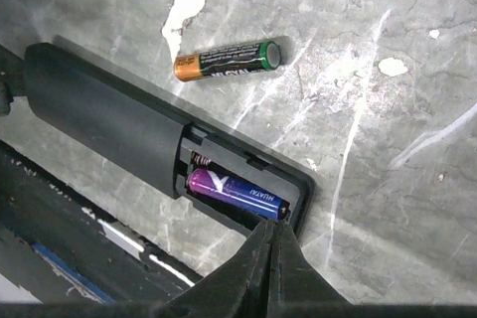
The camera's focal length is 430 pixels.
[request] The distance from the gripper fingertips to the orange-ended battery at (x=235, y=60) is what?
[reply] 0.060 m
[request] How far should I advance the hand so its fingertips are level with the purple-blue battery at (x=229, y=189)?
[reply] 0.024 m
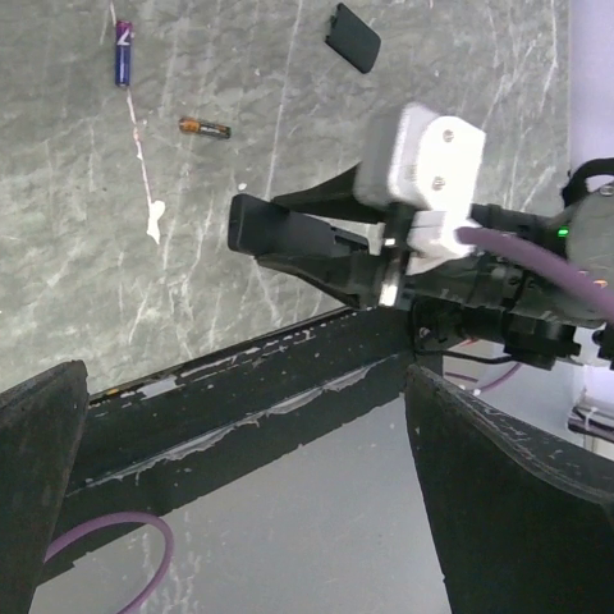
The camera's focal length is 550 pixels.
[request] The distance from the gripper fingertips to the purple-blue battery at (x=122, y=67) is what?
[reply] 0.322 m
[request] How far should I advance the hand so its fingertips are level with the orange-ended battery at (x=193, y=127)?
[reply] 0.299 m
